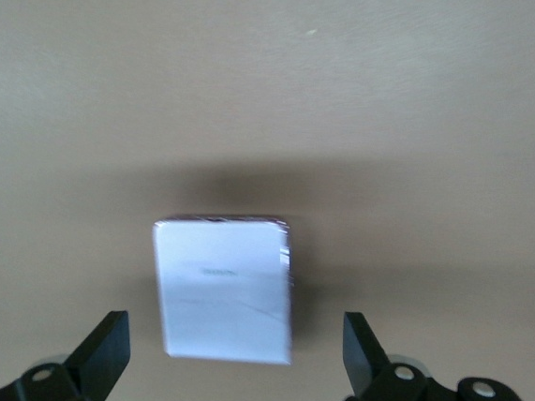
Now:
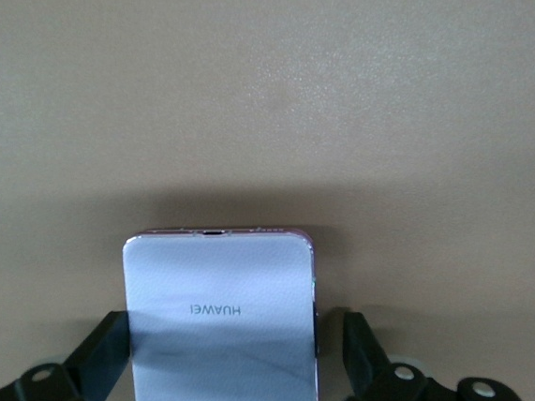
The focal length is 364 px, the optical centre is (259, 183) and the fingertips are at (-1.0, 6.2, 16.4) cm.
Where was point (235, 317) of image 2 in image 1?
[232, 277]
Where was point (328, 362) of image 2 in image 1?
[304, 297]
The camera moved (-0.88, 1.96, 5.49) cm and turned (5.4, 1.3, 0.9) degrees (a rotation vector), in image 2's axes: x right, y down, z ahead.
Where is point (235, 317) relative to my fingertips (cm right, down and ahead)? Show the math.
In image 1: (232, 277)
Lens distortion: small
Corrected for the turn = (232, 277) rotated by (-5.4, -1.3, -0.9) degrees = (225, 315)
Parallax in x = 225 - 235 = -10 px
Pixels from centre = 225 - 259 = -34 px
Depth = (focal length * move right - pixels from centre * move ahead) / parallax = (364 * (-0.88) - (-34) * 5.49) / (-10) = (-320.32 - (-186.66)) / (-10) = -133.66 / (-10) = 13.4 cm
Right of the camera = (x - centre x) * depth / focal length = (235 - 259) * 13.4 / 364 = -0.9 cm
Down from the camera = (y - centre y) * depth / focal length = (317 - 183) * 13.4 / 364 = 4.9 cm
Offset = (right, down, depth) - fingertips = (-0.9, 4.9, 13.4) - (-1.0, 6.2, 16.4) = (0.1, -1.3, -3.0) cm
If I closed now, would that point be between the fingertips? maybe
